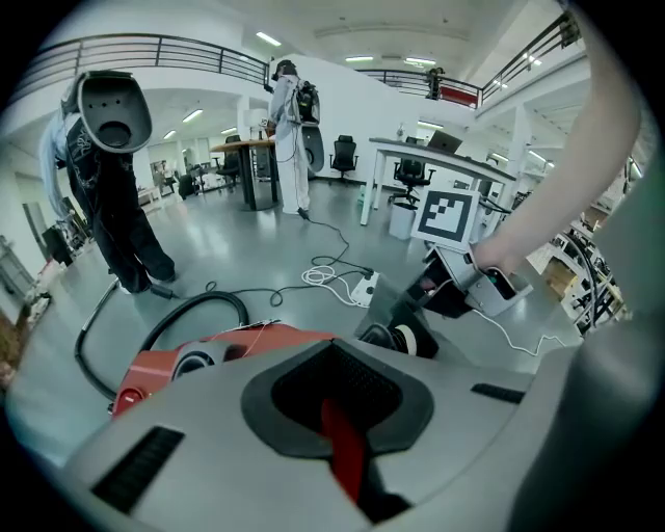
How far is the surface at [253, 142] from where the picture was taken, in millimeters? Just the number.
1210
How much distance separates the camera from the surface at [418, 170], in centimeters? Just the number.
228
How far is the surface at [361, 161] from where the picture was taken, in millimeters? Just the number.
3383
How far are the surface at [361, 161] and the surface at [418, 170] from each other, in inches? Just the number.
63
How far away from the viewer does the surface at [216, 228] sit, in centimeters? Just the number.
131
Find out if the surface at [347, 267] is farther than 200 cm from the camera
no
